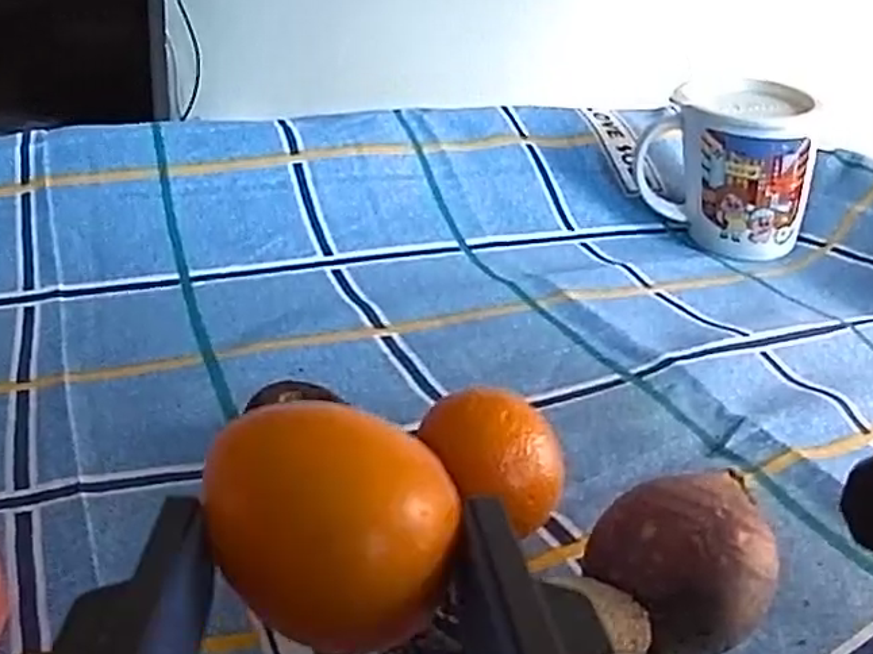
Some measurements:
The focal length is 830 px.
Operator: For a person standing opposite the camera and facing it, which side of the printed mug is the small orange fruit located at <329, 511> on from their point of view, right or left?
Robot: Right
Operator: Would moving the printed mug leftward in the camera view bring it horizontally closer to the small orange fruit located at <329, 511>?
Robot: Yes
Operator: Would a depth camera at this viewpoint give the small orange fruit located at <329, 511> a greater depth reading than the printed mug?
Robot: No
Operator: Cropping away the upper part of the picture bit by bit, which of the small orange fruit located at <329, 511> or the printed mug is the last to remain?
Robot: The small orange fruit
